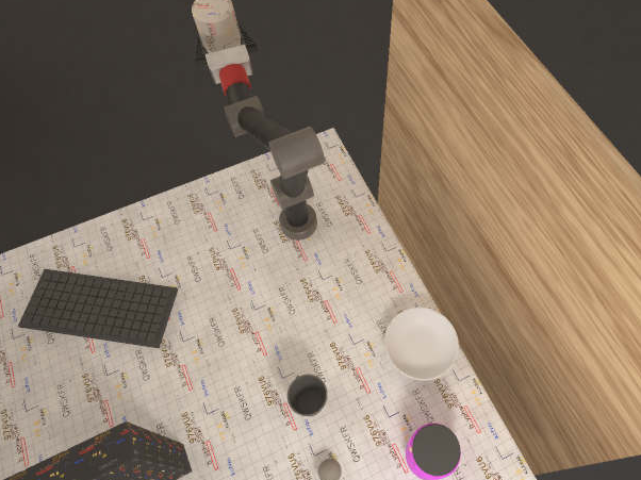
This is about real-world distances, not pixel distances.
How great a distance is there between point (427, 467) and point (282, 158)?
1.860ft

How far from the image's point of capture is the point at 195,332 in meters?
1.158

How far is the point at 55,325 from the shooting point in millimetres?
1166

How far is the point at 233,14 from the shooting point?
3.852 feet

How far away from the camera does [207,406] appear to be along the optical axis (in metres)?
1.092

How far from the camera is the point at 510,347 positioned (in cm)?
126.6

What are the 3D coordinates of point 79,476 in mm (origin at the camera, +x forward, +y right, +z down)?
(770, -324, 317)

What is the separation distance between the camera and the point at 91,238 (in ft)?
4.167

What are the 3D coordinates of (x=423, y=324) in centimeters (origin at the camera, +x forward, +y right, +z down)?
(112.9, 21.6, 17.5)

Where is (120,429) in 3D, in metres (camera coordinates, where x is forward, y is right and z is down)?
(0.793, -0.278, 0.264)

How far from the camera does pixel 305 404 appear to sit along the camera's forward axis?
42.40 inches

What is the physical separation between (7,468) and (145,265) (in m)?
0.445

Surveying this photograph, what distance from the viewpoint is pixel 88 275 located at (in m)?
1.217

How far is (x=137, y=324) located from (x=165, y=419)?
203mm

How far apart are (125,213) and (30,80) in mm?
1647

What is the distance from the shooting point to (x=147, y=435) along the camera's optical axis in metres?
0.867
